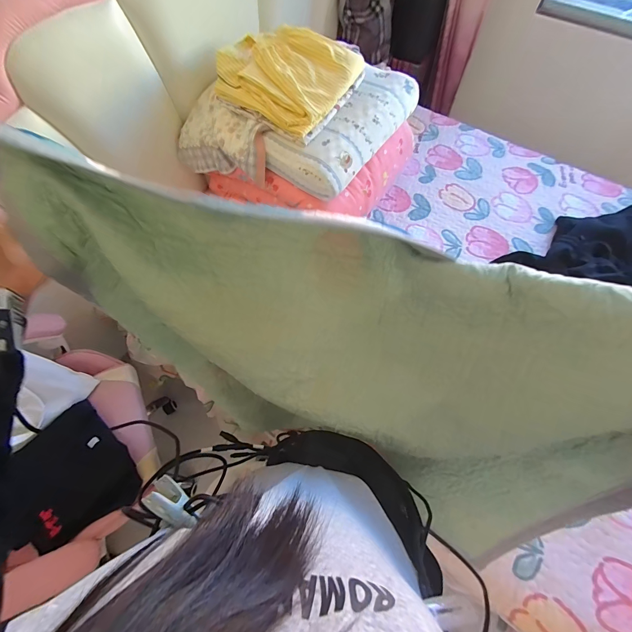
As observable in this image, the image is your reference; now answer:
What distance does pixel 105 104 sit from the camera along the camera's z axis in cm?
79.4

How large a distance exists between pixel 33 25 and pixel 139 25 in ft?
0.80

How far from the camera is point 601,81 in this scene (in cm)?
155.7

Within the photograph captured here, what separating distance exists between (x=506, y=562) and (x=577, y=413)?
58.6 centimetres

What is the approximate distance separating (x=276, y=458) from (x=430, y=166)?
1227 millimetres

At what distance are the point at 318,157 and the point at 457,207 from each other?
2.044 ft

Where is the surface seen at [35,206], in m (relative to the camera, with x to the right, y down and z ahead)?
(-0.311, -0.121, 0.348)

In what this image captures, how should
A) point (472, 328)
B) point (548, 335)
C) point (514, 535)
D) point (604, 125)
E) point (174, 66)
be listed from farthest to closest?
point (604, 125), point (174, 66), point (514, 535), point (472, 328), point (548, 335)

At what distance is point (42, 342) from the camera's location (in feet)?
2.69

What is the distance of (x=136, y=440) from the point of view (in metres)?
0.88

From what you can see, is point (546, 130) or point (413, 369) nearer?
point (413, 369)

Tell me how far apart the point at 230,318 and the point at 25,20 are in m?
0.74

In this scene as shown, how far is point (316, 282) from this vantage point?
45.3 cm

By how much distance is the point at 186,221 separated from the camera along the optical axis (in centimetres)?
40.5

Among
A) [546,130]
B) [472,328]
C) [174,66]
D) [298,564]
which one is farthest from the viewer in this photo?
[546,130]

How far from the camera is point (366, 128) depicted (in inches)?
33.27

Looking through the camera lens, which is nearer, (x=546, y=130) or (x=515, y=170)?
(x=515, y=170)

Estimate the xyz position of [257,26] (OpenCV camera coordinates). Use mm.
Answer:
(-191, -940, 1023)

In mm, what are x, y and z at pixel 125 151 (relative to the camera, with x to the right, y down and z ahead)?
(-535, -463, 885)

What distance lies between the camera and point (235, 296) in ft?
1.36

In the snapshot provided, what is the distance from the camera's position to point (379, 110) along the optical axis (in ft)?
2.84

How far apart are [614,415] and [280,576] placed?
14.69 inches

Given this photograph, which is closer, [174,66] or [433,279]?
[433,279]
